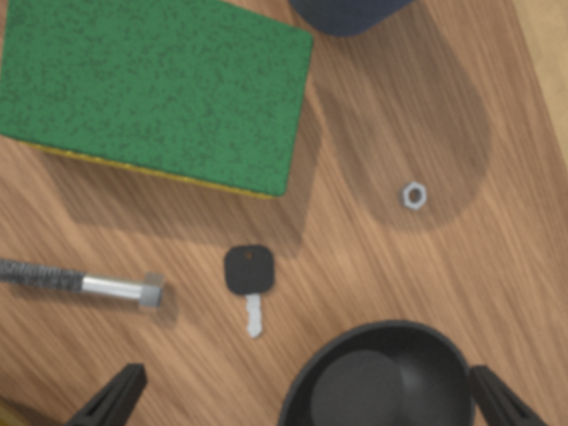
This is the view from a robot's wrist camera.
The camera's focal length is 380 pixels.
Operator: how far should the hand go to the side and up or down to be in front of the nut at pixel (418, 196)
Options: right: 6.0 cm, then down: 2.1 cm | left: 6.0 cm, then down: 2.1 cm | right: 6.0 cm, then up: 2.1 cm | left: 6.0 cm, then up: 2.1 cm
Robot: right: 6.0 cm, then up: 2.1 cm
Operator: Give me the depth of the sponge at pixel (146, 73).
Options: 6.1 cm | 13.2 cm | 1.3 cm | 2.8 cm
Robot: 13.2 cm
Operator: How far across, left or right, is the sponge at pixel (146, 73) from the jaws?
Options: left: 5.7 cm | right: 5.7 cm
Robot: left: 5.7 cm
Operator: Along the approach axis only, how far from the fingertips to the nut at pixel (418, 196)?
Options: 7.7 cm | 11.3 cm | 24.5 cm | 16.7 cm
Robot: 11.3 cm
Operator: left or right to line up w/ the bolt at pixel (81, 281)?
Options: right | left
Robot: left
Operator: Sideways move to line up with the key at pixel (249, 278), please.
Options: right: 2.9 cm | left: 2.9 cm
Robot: left: 2.9 cm
